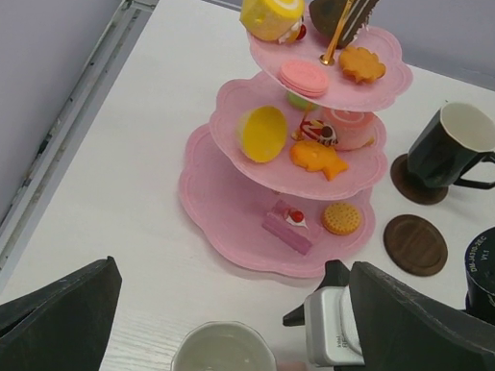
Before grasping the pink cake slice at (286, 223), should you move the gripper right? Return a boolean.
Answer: true
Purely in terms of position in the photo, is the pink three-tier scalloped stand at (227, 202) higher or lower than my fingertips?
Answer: The pink three-tier scalloped stand at (227, 202) is higher in the photo.
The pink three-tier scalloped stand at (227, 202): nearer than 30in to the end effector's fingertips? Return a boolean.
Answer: true
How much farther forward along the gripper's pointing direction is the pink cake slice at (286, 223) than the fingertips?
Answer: Close to 8.9in.
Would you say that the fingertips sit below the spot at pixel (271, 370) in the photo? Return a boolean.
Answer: False.
